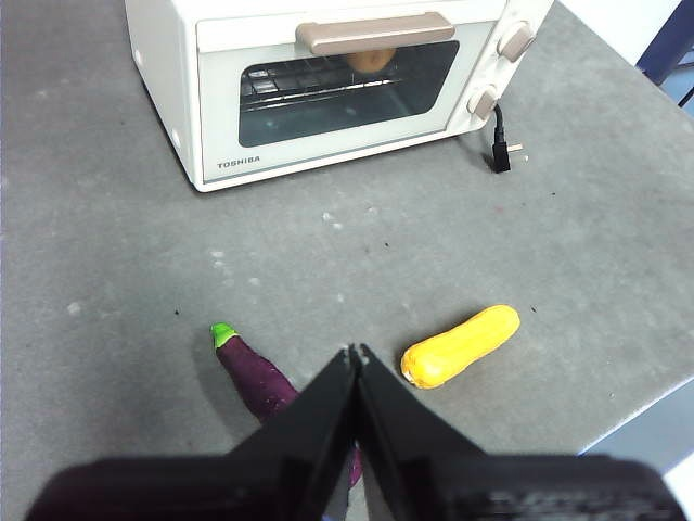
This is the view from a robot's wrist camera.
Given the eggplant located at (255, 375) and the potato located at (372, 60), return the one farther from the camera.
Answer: potato
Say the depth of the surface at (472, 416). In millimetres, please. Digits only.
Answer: 430
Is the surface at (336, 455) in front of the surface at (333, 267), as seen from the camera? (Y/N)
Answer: Y
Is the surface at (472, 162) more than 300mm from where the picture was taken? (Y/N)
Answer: Y
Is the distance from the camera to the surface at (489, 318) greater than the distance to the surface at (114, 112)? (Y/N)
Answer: N
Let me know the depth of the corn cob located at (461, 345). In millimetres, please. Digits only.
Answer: 427
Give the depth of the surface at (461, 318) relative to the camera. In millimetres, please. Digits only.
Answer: 485
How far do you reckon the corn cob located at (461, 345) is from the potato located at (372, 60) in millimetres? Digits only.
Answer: 265
